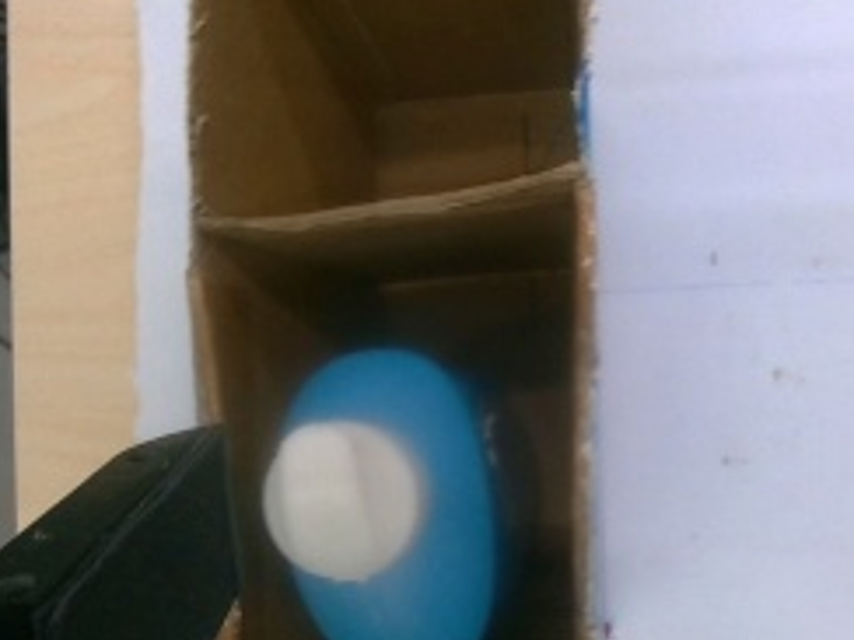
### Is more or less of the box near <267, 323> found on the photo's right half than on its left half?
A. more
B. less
B

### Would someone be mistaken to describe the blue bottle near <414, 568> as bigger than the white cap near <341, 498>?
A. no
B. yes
A

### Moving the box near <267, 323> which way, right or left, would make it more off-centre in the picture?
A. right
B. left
B

